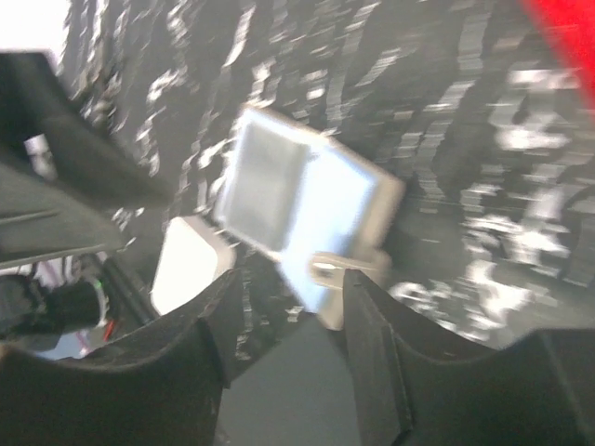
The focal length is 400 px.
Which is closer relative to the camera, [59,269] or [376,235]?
[376,235]

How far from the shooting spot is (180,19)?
369 millimetres

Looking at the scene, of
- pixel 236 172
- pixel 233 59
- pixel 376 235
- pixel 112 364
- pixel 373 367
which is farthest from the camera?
pixel 233 59

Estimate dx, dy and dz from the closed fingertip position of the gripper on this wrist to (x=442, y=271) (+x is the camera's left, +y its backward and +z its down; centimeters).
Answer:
(-8.6, -8.5, 0.8)

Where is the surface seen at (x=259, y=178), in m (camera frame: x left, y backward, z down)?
(0.028, -0.298, -0.032)

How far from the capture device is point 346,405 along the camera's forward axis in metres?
0.256

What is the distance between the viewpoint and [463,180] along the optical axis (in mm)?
221

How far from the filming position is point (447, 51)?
0.722ft

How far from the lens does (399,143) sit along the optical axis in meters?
0.243

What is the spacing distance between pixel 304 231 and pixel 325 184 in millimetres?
37

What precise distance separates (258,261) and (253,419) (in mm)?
125

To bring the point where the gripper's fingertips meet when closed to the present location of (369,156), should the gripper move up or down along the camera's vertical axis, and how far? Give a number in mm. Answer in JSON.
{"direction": "up", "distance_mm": 63}

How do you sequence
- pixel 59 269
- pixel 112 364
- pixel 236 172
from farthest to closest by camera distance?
pixel 59 269
pixel 236 172
pixel 112 364

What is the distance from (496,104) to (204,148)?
0.796 feet

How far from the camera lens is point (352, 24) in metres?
0.256

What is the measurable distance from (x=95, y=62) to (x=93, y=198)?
303 mm

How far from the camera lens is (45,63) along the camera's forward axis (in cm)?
24.1

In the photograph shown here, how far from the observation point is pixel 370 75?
0.251 meters

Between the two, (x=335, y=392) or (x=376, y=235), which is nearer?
(x=376, y=235)

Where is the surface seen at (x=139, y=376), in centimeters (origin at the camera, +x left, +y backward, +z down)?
(2.4, -6.0, 2.3)

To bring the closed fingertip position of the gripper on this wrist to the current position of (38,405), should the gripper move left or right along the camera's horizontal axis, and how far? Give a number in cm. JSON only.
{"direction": "left", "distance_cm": 2.6}

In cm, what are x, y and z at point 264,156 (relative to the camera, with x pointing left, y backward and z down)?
(2.4, -29.2, -4.8)

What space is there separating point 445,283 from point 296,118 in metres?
0.153

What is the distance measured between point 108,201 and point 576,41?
25.9cm

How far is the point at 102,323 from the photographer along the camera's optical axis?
507mm

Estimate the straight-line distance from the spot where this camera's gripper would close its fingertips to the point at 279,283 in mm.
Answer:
172

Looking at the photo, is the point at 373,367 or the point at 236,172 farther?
the point at 236,172
